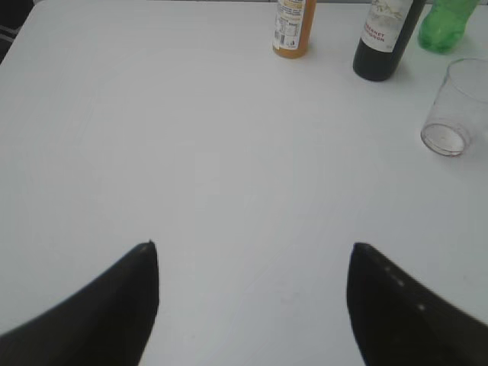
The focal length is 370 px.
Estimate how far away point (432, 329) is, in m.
0.072
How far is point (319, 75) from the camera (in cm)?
53.6
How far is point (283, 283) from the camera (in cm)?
33.2
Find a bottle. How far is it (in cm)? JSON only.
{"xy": [392, 19], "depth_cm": 44.5}
